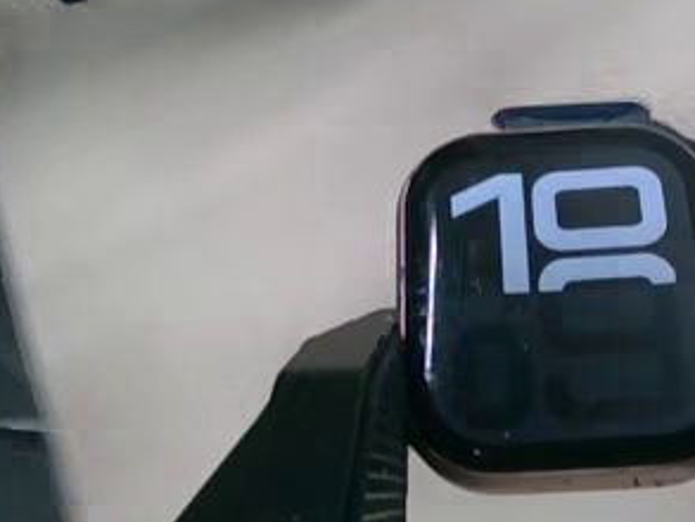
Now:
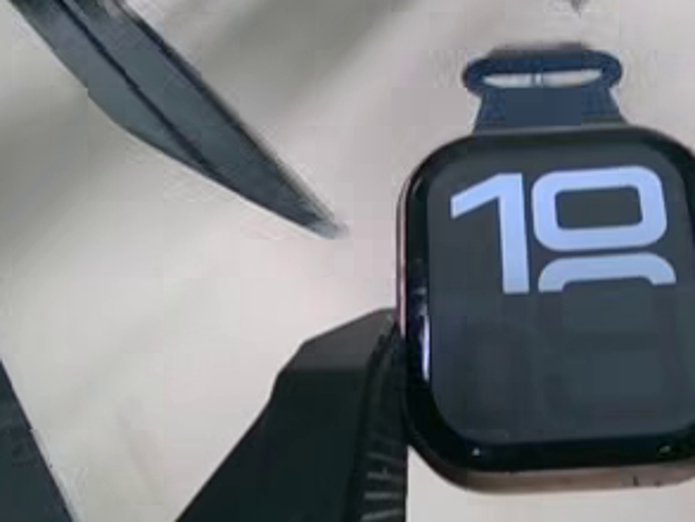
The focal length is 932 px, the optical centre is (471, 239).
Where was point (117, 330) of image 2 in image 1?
[137, 225]
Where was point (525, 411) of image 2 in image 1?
moved
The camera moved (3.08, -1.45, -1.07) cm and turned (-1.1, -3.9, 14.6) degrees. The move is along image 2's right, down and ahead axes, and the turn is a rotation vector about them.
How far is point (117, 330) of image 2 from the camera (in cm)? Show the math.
In image 1: (137, 225)
Lens distortion: small
Corrected for the turn = (137, 225) rotated by (1.1, 3.9, -14.6) degrees = (211, 283)
Parallax in x = 211 - 117 = 94 px
Pixels from centre = 211 - 471 = -260 px
Depth = (focal length * move right - pixels from centre * move ahead) / parallax = (932 * 3.08 - (-260) * (-1.07)) / 94 = (2870.56 - 278.2) / 94 = 2592.36 / 94 = 27.6 cm
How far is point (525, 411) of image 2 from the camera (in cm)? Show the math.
In image 1: it moved, so can't triangulate
Estimated depth ≈ 9.1 cm
